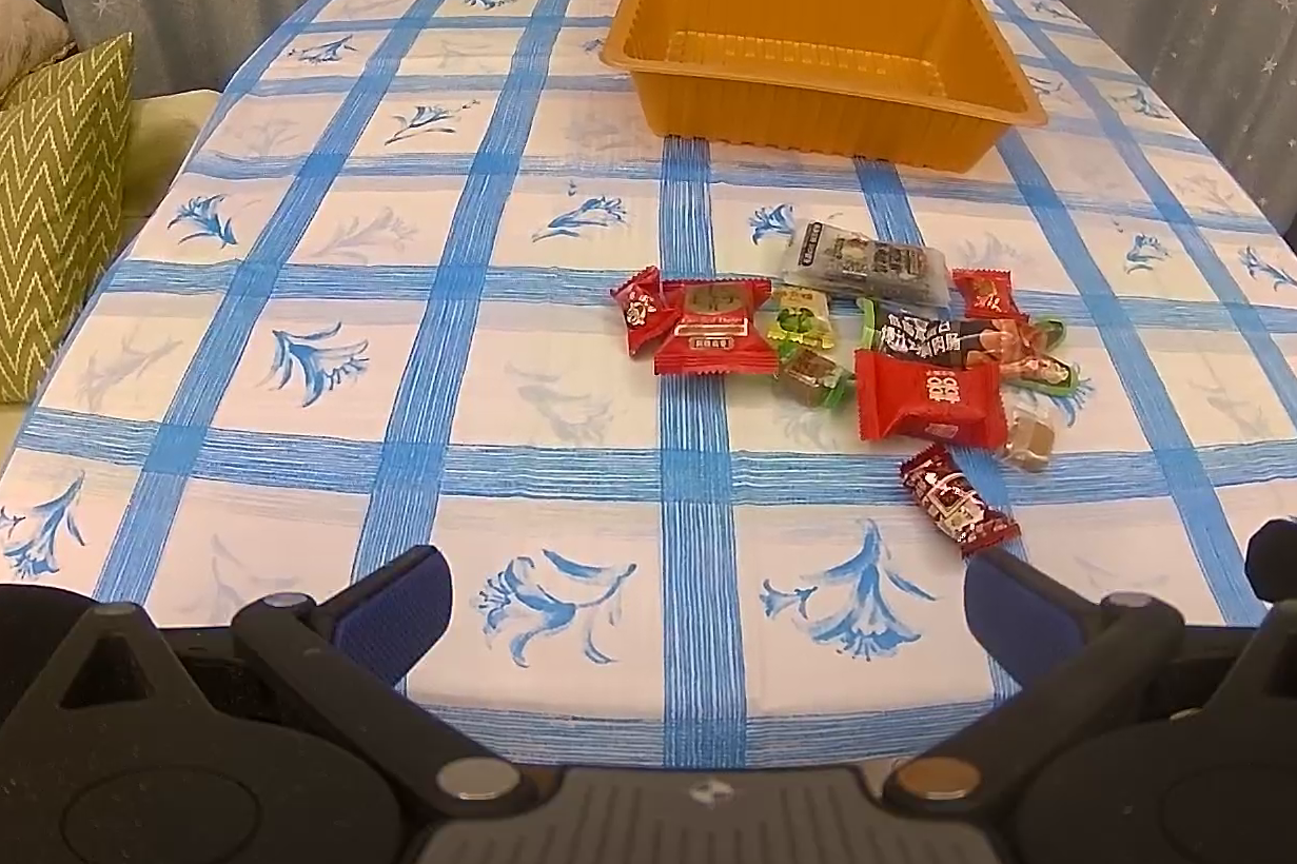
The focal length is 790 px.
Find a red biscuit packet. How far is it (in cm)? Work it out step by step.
Pixel: (902, 396)
Edges: (928, 437), (933, 364)
Size in pixels = sqrt((933 - 928)**2 + (437 - 364)**2) = 73 px
Physical size ~ 3.1 cm
Distance = focal length * physical size / size in pixels = 790 * 3.1 / 73 = 33.5 cm
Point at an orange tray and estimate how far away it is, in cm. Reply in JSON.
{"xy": [732, 44], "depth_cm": 58.0}
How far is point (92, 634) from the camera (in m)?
0.07
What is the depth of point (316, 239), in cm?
39.3
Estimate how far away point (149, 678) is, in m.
0.06
